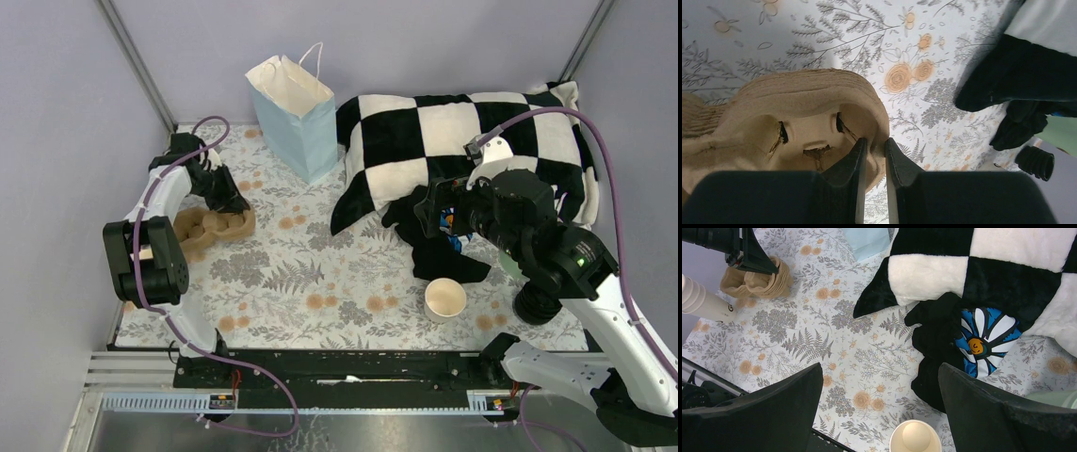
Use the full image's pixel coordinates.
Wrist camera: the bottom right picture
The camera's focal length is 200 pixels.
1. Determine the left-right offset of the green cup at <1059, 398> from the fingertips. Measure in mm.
right by 281 millimetres
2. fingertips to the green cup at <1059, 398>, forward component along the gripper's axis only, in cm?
5.2 centimetres
